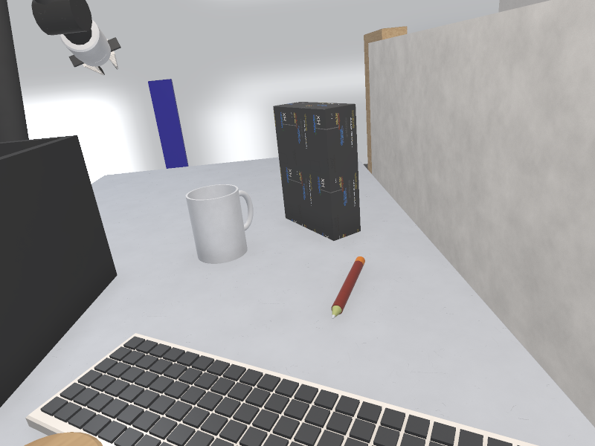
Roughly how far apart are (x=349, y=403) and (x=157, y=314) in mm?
294

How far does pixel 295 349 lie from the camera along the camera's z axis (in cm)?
44.0

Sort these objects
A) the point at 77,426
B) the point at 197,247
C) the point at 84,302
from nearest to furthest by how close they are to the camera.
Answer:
the point at 77,426, the point at 84,302, the point at 197,247

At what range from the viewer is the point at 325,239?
27.63 inches

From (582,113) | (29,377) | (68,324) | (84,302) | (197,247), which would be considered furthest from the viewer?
(197,247)

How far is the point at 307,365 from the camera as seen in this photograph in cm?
41.6

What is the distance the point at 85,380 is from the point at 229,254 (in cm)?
29.0

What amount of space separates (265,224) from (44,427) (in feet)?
1.640

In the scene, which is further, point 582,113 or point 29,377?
point 29,377

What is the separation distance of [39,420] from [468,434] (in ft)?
1.176

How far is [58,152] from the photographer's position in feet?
1.718

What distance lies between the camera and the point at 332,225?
0.682m

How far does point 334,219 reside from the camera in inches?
26.78

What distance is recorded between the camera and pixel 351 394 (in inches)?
14.01

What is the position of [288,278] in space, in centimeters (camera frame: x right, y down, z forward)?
(-1.3, 7.9, 58.8)

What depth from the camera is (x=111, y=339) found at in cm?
48.9

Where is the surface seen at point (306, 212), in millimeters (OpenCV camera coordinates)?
(15, -19, 743)

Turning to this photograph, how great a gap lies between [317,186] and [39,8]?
544mm

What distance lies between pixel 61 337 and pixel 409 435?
0.418 meters

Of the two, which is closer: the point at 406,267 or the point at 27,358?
the point at 27,358

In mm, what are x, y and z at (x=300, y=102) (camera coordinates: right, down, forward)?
(6, -217, 742)

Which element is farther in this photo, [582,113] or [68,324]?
[68,324]

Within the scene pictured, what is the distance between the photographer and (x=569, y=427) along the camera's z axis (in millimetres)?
322
